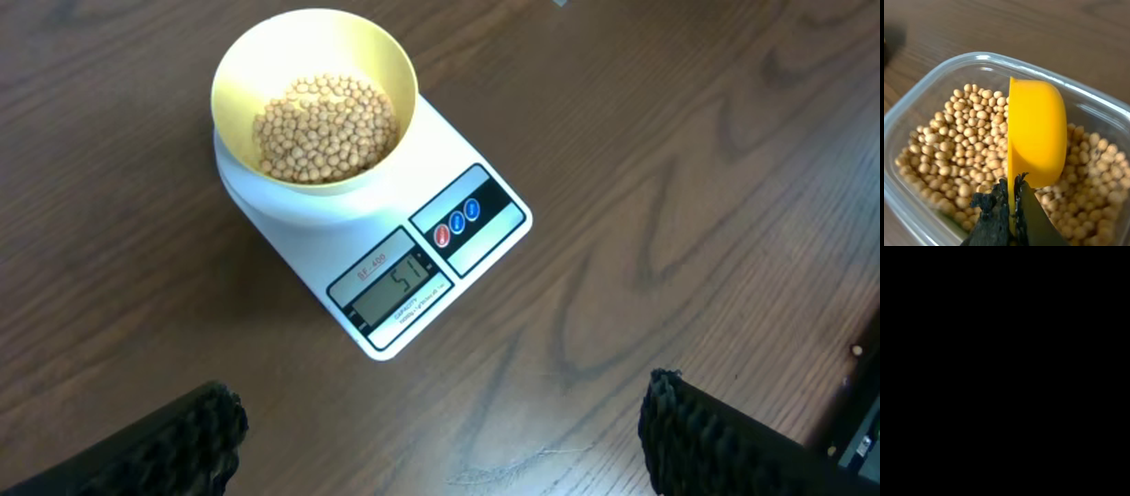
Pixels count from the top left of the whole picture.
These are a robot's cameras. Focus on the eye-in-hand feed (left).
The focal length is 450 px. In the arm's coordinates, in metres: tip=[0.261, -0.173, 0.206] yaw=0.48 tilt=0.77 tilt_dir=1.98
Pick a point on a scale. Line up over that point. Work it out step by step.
Scale: pixel (473, 186)
Going straight down, the gripper lands at: (416, 397)
Error right in the image ≈ 0.035 m
Error up in the image ≈ 0.144 m
Image right, in the arm's axes = (cos(yaw), sin(yaw)) = (cos(0.48), sin(0.48)) = (0.887, 0.462)
Image up, in the arm's axes = (-sin(yaw), cos(yaw)) = (-0.462, 0.887)
Move = error right × image right + error up × image up = 0.035 × (0.887, 0.462) + 0.144 × (-0.462, 0.887) = (-0.035, 0.144) m
New position = tip + move = (0.261, -0.173) + (-0.035, 0.144) = (0.226, -0.029) m
Length of the move = √((-0.035)² + 0.144²) = 0.148 m
Lined up already (within 0.02 m)? 0.148 ≥ 0.02, so no
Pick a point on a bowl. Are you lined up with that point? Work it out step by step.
Bowl: pixel (319, 39)
Going straight down, the gripper lands at: (416, 397)
Error right in the image ≈ -0.072 m
Error up in the image ≈ 0.220 m
Image right, in the arm's axes = (cos(yaw), sin(yaw)) = (cos(0.48), sin(0.48)) = (0.887, 0.462)
Image up, in the arm's axes = (-sin(yaw), cos(yaw)) = (-0.462, 0.887)
Move = error right × image right + error up × image up = -0.072 × (0.887, 0.462) + 0.220 × (-0.462, 0.887) = (-0.166, 0.162) m
New position = tip + move = (0.261, -0.173) + (-0.166, 0.162) = (0.095, -0.011) m
Length of the move = √((-0.166)² + 0.162²) = 0.232 m
Lined up (within 0.02 m)? 0.232 ≥ 0.02, so no
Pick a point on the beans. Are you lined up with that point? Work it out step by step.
Beans: pixel (326, 130)
Going straight down, the gripper lands at: (416, 397)
Error right in the image ≈ -0.066 m
Error up in the image ≈ 0.167 m
Image right, in the arm's axes = (cos(yaw), sin(yaw)) = (cos(0.48), sin(0.48)) = (0.887, 0.462)
Image up, in the arm's axes = (-sin(yaw), cos(yaw)) = (-0.462, 0.887)
Move = error right × image right + error up × image up = -0.066 × (0.887, 0.462) + 0.167 × (-0.462, 0.887) = (-0.136, 0.118) m
New position = tip + move = (0.261, -0.173) + (-0.136, 0.118) = (0.125, -0.055) m
Length of the move = √((-0.136)² + 0.118²) = 0.180 m
Lined up (within 0.02 m)? 0.180 ≥ 0.02, so no
